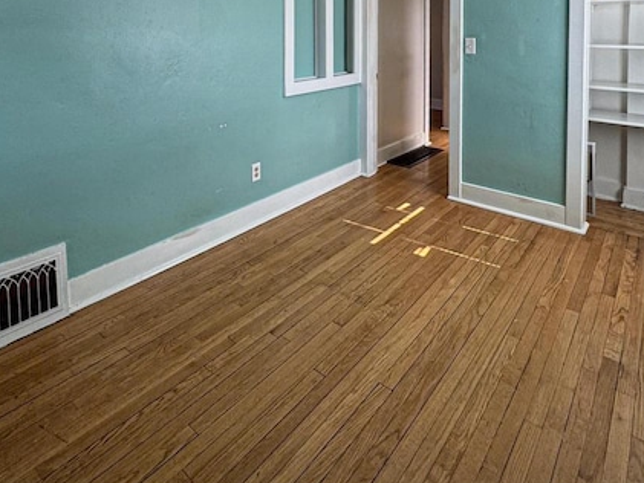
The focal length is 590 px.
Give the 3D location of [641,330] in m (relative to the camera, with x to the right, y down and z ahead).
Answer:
(1.49, 0.42, 2.74)

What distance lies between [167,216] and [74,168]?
0.71m

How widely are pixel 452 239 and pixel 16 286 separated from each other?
263cm

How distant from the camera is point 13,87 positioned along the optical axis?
262 cm

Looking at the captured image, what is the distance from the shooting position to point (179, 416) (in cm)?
220

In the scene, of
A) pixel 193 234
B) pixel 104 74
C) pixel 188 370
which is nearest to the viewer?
pixel 188 370

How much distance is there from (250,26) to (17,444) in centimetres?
291

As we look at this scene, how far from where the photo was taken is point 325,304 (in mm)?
3075

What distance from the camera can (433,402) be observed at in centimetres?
225

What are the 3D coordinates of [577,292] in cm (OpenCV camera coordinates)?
(137, 27, 316)

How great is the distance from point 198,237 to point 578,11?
290 centimetres

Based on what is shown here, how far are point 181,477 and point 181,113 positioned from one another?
2.28 meters

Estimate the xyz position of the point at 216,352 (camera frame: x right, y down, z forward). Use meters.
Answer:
(-0.47, 0.49, 2.64)

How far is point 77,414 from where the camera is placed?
2.22 metres

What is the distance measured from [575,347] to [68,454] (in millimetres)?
2095

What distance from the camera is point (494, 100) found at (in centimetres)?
443

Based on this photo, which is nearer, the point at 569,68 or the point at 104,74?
the point at 104,74

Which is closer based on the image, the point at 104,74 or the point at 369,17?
the point at 104,74

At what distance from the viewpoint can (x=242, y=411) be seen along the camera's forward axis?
7.29 feet

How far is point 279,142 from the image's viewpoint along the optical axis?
14.5 feet

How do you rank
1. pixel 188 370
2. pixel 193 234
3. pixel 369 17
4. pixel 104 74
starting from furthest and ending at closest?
1. pixel 369 17
2. pixel 193 234
3. pixel 104 74
4. pixel 188 370

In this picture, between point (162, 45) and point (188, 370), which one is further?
point (162, 45)

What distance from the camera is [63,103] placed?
285cm
